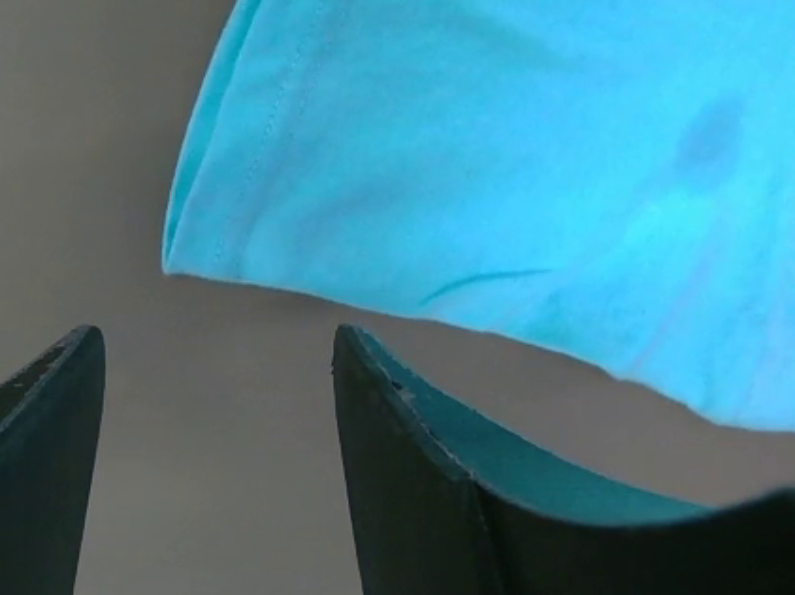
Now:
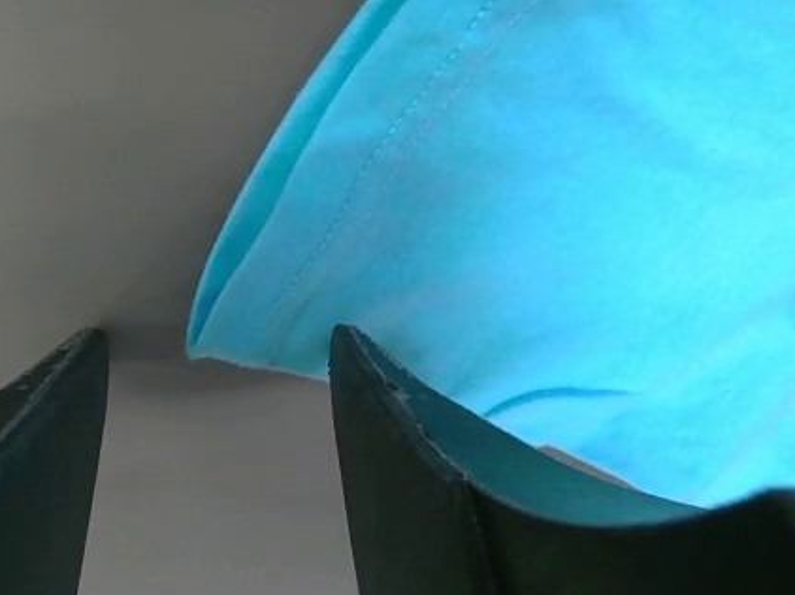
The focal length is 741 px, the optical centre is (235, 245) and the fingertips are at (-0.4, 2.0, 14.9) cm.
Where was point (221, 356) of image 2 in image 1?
[191, 272]
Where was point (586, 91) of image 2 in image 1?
[444, 11]
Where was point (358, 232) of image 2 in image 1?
[283, 152]
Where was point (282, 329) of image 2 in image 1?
[239, 244]
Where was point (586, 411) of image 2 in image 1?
[518, 291]
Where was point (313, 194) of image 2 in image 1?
[240, 124]
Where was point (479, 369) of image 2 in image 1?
[412, 263]
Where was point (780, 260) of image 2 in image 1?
[655, 138]
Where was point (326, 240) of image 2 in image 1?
[257, 160]
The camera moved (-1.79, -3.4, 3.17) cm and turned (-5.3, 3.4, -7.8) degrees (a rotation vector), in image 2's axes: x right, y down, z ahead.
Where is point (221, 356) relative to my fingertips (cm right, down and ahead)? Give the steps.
In image 1: (191, 272)
Lens distortion: small
Corrected for the turn = (191, 272) rotated by (5.3, -3.4, 7.8) degrees = (148, 194)
Parallax in y = 194 - 356 = -162 px
Pixels from centre = 194 - 245 = -51 px
Depth = (focal length * move down - pixels from centre * move ahead) / parallax = (741 * (-3.4) - (-51) * 3.17) / (-162) = (-2519.4 - (-161.67)) / (-162) = -2357.73 / (-162) = 14.6 cm
Right of the camera = (x - centre x) * depth / focal length = (221 - 235) * 14.6 / 741 = -0.3 cm
Down from the camera = (y - centre y) * depth / focal length = (356 - 245) * 14.6 / 741 = 2.2 cm
From the fingertips = (right, down, depth) - fingertips = (-0.3, 2.2, 14.6) - (-0.4, 2.0, 14.9) = (0.1, 0.2, -0.3) cm
Between the fingers? yes
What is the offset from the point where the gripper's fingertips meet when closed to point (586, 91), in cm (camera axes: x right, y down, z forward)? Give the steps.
In image 1: (444, 11)
Lens distortion: small
Corrected for the turn = (444, 11) rotated by (5.3, -3.4, 7.8) degrees = (438, -34)
Parallax in x = 438 - 586 = -148 px
Pixels from centre = 438 - 235 = 203 px
Depth = (focal length * move right - pixels from centre * move ahead) / parallax = (741 * (-1.79) - 203 * 3.17) / (-148) = (-1326.39 - 643.51) / (-148) = -1969.9 / (-148) = 13.3 cm
Right of the camera = (x - centre x) * depth / focal length = (586 - 235) * 13.3 / 741 = 6.3 cm
Down from the camera = (y - centre y) * depth / focal length = (91 - 245) * 13.3 / 741 = -2.8 cm
From the fingertips = (right, down, depth) - fingertips = (6.3, -2.8, 13.3) - (-0.4, 2.0, 14.9) = (6.7, -4.8, -1.6) cm
Between the fingers? no
